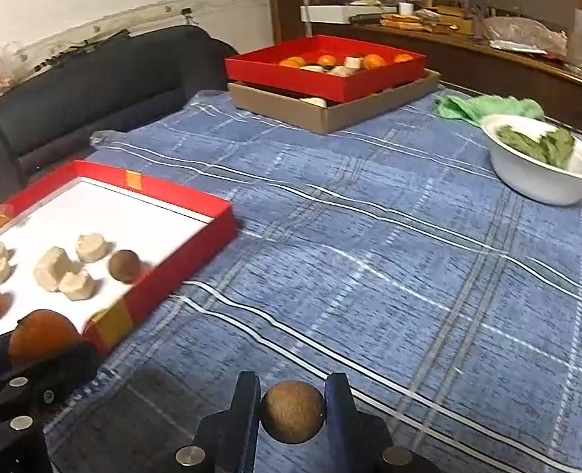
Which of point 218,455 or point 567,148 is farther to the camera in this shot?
point 567,148

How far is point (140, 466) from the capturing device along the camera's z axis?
154mm

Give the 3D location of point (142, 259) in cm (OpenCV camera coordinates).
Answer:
(-11.8, 1.6, 28.5)

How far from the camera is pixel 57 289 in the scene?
0.26 metres

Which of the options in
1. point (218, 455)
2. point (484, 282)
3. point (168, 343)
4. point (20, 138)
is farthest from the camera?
point (20, 138)

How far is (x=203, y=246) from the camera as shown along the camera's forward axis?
0.28 meters

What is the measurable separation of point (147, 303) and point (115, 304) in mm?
27

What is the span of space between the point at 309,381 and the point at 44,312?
138 mm

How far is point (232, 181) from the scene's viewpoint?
0.38 meters

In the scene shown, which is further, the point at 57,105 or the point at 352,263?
the point at 57,105

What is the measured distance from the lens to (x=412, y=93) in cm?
55.6

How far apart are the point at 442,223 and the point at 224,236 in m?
0.18

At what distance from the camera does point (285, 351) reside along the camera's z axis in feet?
0.69

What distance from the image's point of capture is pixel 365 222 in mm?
307

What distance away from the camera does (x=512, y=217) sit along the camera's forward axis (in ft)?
1.00

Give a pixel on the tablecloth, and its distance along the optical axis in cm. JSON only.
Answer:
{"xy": [479, 324], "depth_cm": 21.4}

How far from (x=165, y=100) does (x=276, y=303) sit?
1222mm

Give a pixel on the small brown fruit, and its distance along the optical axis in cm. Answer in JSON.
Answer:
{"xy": [293, 411], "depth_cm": 10.3}

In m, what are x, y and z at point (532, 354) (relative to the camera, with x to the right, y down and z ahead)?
(0.150, 0.067, 0.191)
